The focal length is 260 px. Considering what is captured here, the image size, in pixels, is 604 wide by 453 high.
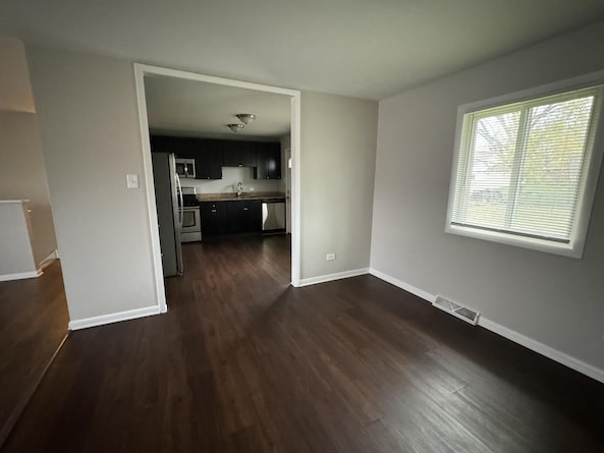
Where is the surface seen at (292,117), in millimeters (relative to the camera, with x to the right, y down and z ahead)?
(-120, -1310, 3098)

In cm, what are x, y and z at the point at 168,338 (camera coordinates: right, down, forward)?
(-119, 100, 226)

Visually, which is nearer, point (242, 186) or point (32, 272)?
point (32, 272)

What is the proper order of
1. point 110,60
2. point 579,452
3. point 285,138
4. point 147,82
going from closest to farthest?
point 579,452
point 110,60
point 147,82
point 285,138

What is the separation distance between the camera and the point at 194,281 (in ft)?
11.5

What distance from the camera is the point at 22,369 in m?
1.84

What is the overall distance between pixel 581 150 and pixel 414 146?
140 centimetres

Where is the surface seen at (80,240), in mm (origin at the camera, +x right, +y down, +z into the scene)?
(-1998, 128, 2258)

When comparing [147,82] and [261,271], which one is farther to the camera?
[261,271]

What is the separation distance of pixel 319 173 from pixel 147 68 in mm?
2031

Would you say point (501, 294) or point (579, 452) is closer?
point (579, 452)

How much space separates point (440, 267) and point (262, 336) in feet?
6.70

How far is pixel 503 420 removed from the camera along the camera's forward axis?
5.04ft

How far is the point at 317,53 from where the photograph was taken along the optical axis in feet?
7.03

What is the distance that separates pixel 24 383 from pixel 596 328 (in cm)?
398

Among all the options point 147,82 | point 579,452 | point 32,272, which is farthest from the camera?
point 32,272

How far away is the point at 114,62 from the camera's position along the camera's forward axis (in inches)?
85.6

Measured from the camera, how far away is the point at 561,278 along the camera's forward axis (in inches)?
79.0

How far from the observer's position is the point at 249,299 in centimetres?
301

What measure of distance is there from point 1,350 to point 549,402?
4.03 meters

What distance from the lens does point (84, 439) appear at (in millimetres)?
1343

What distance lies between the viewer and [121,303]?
2494 mm

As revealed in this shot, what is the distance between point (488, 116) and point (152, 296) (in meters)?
3.70
